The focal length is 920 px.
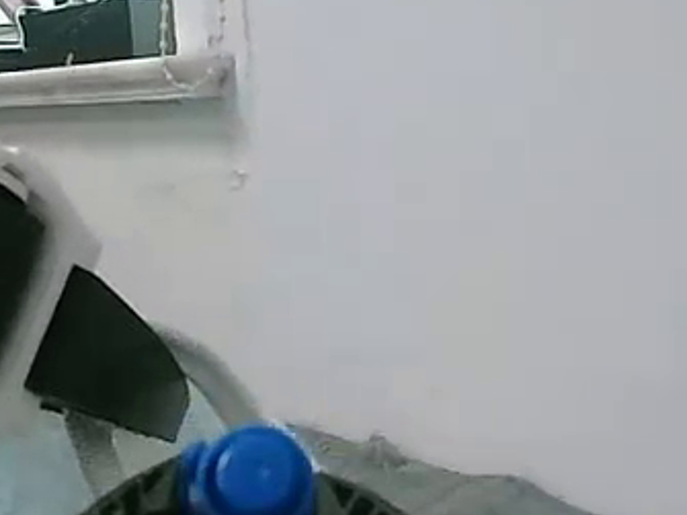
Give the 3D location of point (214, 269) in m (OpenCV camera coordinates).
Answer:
(-0.101, 0.010, 0.721)

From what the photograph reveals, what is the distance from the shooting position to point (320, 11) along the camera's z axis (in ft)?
2.006

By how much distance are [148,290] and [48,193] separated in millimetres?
642

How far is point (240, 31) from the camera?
0.664 metres

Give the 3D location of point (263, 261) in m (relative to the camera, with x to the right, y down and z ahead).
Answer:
(-0.059, 0.003, 0.681)

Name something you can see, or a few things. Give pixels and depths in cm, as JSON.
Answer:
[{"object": "blue cap", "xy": [253, 483], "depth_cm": 11.1}]

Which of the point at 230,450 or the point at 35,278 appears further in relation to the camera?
the point at 35,278

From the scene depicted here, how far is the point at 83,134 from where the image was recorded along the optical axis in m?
0.820

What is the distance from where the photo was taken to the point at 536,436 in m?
0.535

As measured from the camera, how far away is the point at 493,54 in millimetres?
529

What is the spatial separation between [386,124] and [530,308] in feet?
0.491

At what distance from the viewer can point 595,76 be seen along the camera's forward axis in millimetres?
490

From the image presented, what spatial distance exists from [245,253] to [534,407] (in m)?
0.259

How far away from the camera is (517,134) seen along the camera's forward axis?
0.524 m

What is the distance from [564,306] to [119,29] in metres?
0.466

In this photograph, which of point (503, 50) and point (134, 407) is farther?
point (503, 50)

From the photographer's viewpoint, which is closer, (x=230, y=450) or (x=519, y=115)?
(x=230, y=450)

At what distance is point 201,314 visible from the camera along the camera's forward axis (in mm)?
739
